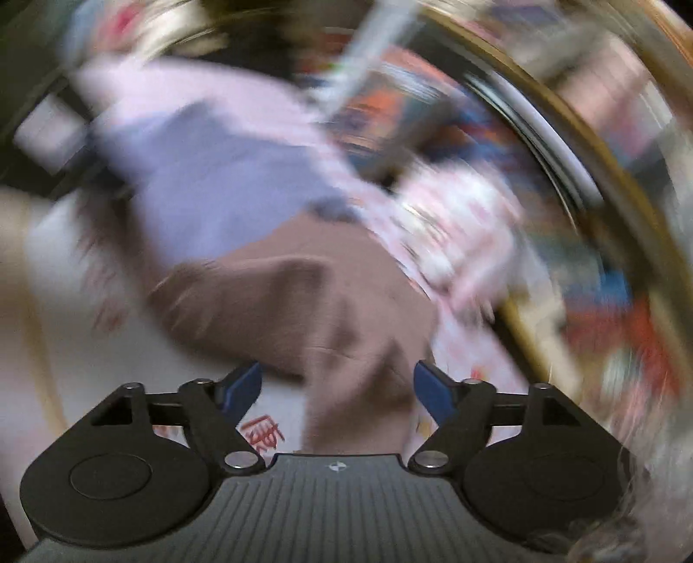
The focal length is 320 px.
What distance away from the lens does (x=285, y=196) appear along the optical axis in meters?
0.366

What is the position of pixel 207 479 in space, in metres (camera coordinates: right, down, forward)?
(-0.024, 0.036, 0.050)

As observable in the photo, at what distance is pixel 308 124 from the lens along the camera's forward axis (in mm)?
563

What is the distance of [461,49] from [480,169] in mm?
340

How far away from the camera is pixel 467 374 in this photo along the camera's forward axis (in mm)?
375

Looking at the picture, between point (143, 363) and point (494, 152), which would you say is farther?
point (494, 152)

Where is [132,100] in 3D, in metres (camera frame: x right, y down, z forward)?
(-0.294, -0.272, 0.341)

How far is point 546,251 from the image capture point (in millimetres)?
464

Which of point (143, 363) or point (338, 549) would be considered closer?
point (338, 549)

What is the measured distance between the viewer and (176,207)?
0.892 feet

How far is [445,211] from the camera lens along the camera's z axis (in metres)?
0.427

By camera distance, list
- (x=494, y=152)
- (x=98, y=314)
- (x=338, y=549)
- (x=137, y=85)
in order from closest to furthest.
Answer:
1. (x=338, y=549)
2. (x=98, y=314)
3. (x=137, y=85)
4. (x=494, y=152)

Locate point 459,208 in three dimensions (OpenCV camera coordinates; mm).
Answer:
(171, -110, 411)

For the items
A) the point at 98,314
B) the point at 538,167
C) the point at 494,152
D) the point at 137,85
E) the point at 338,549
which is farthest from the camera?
the point at 494,152

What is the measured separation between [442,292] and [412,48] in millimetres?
526

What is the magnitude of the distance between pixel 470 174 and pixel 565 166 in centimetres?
15.0

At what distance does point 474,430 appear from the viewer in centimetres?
6.6

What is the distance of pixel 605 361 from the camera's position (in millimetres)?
405

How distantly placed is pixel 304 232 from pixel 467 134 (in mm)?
398

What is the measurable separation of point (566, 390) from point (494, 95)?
20.05 inches

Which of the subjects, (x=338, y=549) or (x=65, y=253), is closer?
(x=338, y=549)

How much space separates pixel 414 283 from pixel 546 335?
26.0cm

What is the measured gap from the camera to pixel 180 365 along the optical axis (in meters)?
0.199
